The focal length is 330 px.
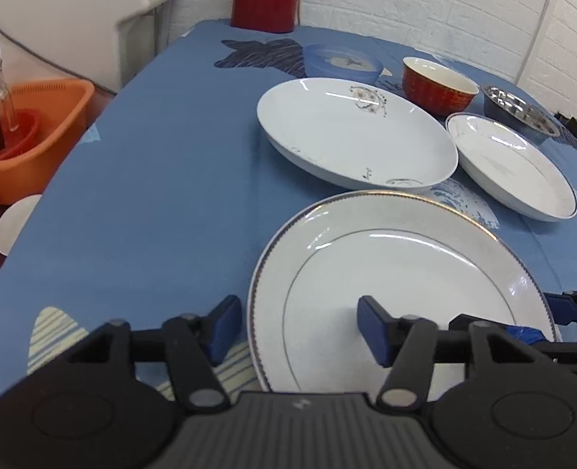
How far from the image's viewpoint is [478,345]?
7.8 centimetres

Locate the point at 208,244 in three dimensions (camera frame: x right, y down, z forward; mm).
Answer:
(-50, 6, 202)

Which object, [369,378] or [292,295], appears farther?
[292,295]

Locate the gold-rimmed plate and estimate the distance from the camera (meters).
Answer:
(400,273), 0.189 meters

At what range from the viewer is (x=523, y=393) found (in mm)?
51

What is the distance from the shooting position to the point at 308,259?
181 mm

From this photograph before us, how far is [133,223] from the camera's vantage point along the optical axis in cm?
20.4

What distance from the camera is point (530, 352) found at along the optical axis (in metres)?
0.069

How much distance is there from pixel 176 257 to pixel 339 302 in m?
0.099

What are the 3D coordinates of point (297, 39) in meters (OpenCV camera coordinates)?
(0.013, -0.372, 0.554)

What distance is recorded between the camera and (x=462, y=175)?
301 mm

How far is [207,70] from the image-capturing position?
1.274 ft

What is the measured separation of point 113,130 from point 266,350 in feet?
0.840

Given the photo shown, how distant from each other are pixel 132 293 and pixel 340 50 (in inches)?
15.65

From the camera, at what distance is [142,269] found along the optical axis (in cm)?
18.3

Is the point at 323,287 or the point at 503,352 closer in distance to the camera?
the point at 503,352

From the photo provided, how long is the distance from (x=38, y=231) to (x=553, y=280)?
1.361ft

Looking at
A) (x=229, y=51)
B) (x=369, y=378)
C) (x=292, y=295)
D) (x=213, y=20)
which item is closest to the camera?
(x=369, y=378)
